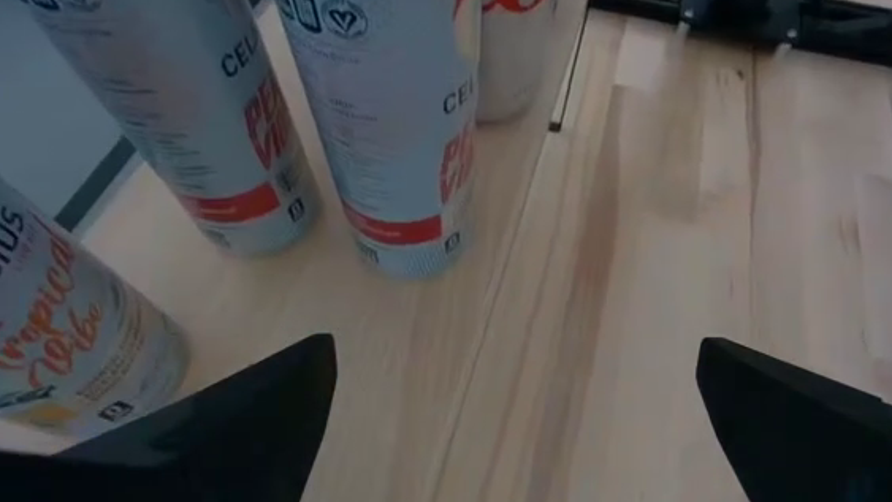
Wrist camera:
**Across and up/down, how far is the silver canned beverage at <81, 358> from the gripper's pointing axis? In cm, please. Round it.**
13cm to the left; 2cm down

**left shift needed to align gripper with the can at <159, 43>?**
Yes

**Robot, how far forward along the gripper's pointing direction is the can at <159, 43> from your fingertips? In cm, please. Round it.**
6cm

